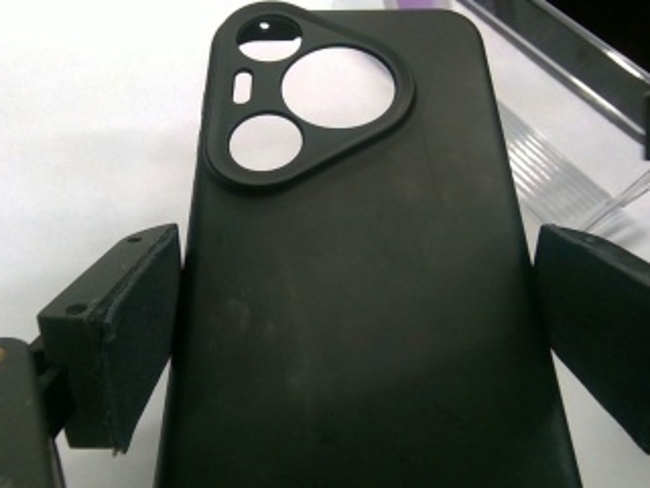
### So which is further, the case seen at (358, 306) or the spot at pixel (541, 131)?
The farther one is the spot at pixel (541, 131).

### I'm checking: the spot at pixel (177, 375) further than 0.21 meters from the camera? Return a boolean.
false

